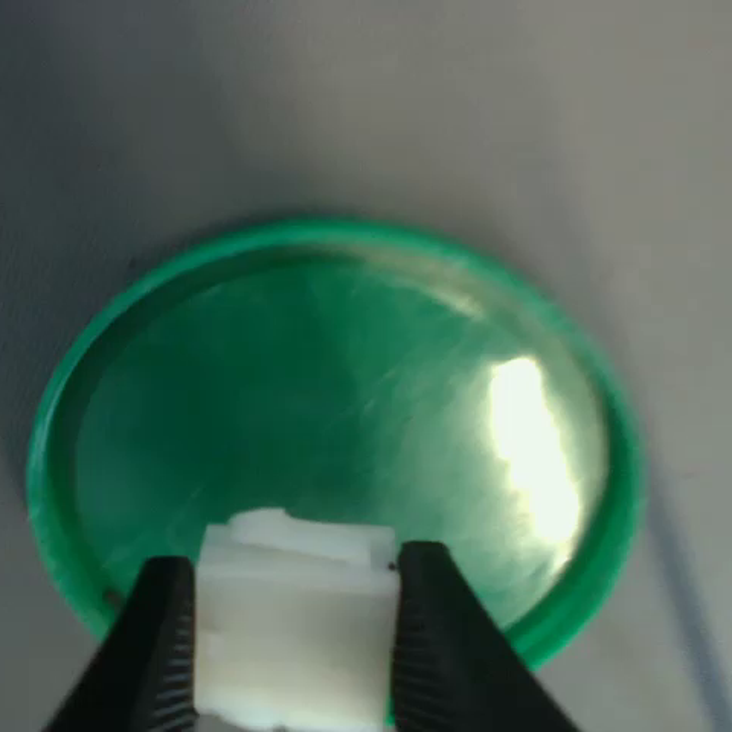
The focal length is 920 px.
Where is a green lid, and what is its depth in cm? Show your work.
Location: (348, 372)
Opposite edges: (37, 417), (639, 455)
Apparent span = sqrt((639 - 37)**2 + (455 - 417)**2) = 603 px
Actual span ~ 9.0 cm
Distance = focal length * actual span / apparent span = 920 * 9.0 / 603 = 13.7 cm
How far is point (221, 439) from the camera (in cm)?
14.6
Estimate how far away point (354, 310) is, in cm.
13.4
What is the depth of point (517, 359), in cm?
13.5
